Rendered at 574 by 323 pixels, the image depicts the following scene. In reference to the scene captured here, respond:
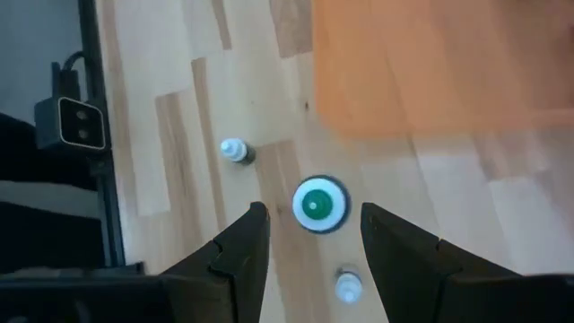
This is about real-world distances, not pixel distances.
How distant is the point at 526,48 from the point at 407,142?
0.120 meters

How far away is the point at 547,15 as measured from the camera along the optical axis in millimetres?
231

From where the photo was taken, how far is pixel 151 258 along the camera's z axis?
0.869 feet

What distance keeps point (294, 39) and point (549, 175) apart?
0.233 meters

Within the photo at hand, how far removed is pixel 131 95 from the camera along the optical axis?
0.959 ft

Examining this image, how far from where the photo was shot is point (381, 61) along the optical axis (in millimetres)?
250

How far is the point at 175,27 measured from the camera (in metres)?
0.293

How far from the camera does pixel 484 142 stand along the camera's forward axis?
0.227 m

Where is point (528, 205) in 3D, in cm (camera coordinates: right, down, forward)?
(18.1, 3.2, 21.6)

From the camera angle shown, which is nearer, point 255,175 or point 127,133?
point 255,175

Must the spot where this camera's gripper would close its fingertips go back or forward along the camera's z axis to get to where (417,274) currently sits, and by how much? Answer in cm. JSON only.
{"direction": "back", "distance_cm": 4.2}

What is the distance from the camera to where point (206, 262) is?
63 mm

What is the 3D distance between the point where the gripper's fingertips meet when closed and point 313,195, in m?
0.040

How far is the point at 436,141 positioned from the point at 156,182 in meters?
0.250

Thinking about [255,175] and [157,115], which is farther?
[157,115]

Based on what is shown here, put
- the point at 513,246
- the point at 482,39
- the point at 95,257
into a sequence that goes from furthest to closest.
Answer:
the point at 95,257 → the point at 482,39 → the point at 513,246

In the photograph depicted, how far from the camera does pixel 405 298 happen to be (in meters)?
0.073

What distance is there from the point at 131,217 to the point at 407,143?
0.849 feet

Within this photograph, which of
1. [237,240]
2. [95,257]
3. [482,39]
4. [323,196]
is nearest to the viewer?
[237,240]

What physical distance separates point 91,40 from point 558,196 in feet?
1.479

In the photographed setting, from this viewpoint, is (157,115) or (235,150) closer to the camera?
(235,150)

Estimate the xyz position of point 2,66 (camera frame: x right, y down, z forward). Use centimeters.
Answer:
(-34.4, -11.6, 34.7)

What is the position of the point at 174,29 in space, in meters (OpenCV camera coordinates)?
(-0.115, -0.136, 0.293)

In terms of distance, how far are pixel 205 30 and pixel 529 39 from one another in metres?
0.283

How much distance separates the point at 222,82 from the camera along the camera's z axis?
275mm

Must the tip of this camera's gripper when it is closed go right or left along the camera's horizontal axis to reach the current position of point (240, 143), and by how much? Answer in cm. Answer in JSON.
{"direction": "left", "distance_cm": 4.8}

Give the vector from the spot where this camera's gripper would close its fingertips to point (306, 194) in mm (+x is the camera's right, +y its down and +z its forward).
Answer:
(-1, -2, 41)
